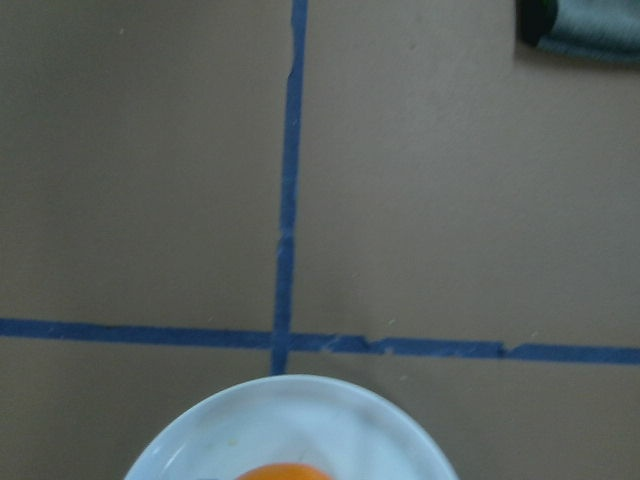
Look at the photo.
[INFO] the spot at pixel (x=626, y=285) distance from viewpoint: 27.3 cm
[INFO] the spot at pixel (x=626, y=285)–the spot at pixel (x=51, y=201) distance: 34.1 cm
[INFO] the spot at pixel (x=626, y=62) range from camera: 30.1 cm
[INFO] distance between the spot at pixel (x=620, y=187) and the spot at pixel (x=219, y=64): 26.0 cm
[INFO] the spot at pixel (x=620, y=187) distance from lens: 28.5 cm
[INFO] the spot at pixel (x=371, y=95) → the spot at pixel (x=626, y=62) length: 17.1 cm
